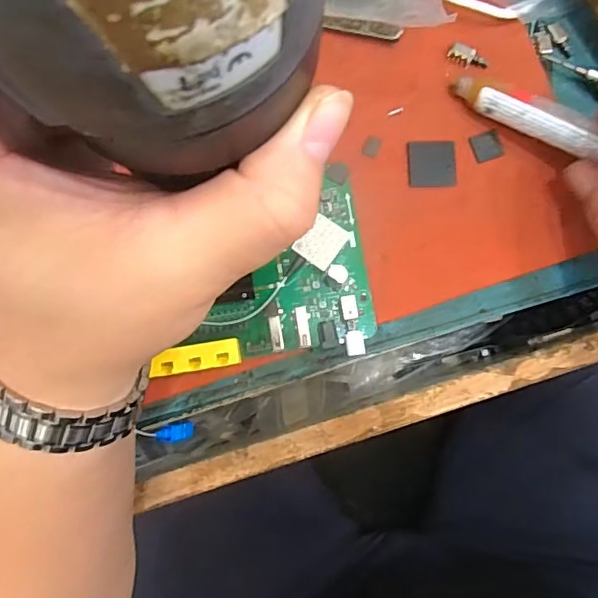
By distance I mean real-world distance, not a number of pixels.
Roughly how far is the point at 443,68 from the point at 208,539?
38.9cm

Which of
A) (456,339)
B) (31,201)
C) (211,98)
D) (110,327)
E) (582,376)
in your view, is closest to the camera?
(211,98)

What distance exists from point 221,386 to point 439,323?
119 mm

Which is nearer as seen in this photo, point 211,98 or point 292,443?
point 211,98

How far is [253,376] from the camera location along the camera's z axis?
0.914 ft

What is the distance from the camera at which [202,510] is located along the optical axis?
0.448 metres

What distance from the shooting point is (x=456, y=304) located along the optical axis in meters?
0.283

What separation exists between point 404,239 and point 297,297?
0.065 meters

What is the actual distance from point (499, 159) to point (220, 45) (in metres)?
0.236

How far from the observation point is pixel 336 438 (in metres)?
0.303

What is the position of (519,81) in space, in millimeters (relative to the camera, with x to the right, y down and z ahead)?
(120, -118, 290)

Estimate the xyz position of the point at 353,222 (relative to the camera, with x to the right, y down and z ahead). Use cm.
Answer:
(2.9, -4.0, 28.1)

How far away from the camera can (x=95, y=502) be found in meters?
0.210

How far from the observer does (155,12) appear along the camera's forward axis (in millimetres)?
72

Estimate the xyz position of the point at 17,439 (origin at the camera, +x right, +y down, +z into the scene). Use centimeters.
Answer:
(-9.4, 4.7, 17.7)

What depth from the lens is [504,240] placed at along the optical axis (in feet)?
0.913

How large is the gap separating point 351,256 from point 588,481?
0.317 metres

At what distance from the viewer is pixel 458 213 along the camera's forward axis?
28.3 cm

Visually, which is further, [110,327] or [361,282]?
[361,282]

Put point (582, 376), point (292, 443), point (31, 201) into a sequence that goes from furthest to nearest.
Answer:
point (582, 376) → point (292, 443) → point (31, 201)

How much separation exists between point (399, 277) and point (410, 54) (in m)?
0.125

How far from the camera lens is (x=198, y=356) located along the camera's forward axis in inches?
10.16

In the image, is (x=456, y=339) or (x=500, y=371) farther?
(x=456, y=339)
